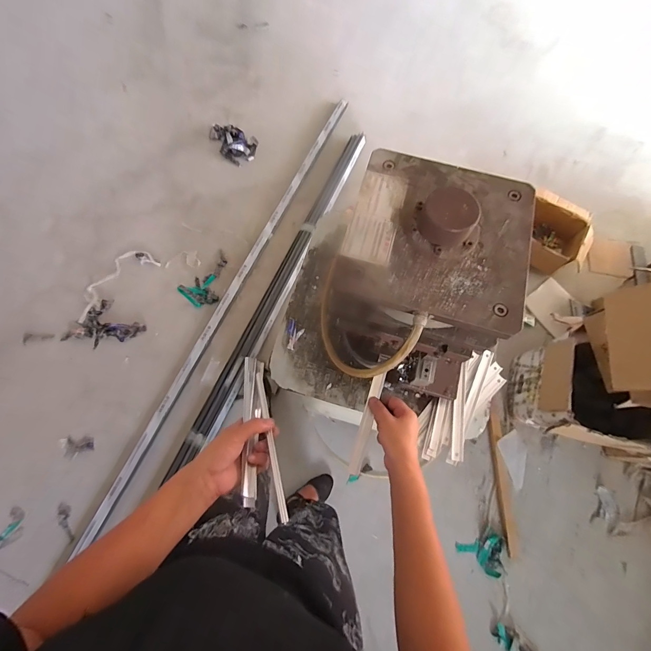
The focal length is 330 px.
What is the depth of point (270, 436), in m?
0.490
